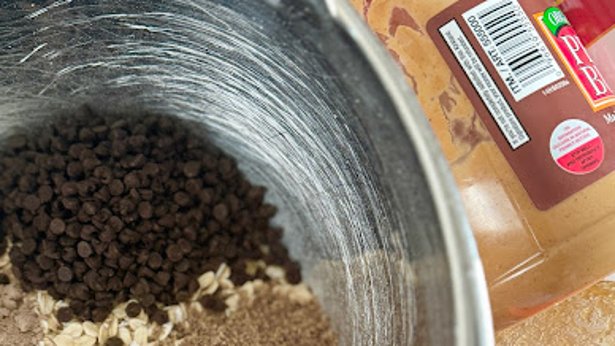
(1) At what distance from the camera does the barcode on label at 512,45 appear?
Solution: Maybe 58.9 cm.
(2) At what distance from the camera does the spot at pixel 43,230 appear?
Solution: Maybe 67.1 cm.
(3) At what distance from the camera does the spot at pixel 210,338 appear?
Solution: Maybe 67.3 cm.
(4) At what distance from the camera does the peanut butter label at 534,88 appear?
Solution: Maybe 58.7 cm.
(5) At what distance from the camera does the spot at pixel 547,161 appear?
Solution: Maybe 58.8 cm.
